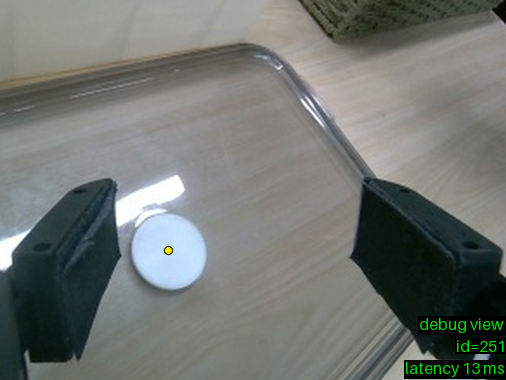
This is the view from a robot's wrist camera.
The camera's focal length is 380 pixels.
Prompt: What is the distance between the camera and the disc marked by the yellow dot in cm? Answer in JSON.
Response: {"estimate_cm": 17.1}

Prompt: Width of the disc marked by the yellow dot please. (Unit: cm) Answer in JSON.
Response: {"estimate_cm": 3.4}

